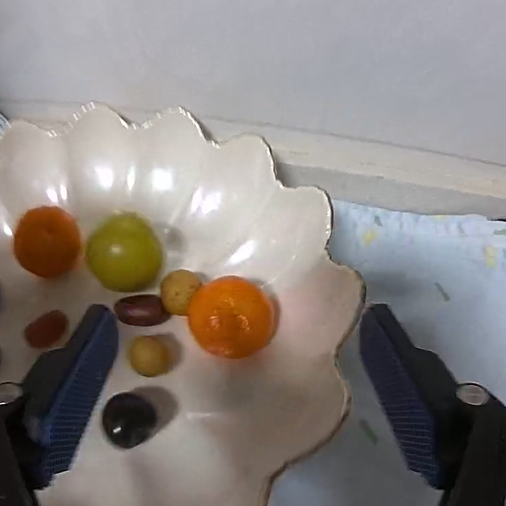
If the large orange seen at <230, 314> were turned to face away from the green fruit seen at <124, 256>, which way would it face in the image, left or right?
Right
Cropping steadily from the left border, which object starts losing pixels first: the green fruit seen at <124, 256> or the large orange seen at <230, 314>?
The green fruit
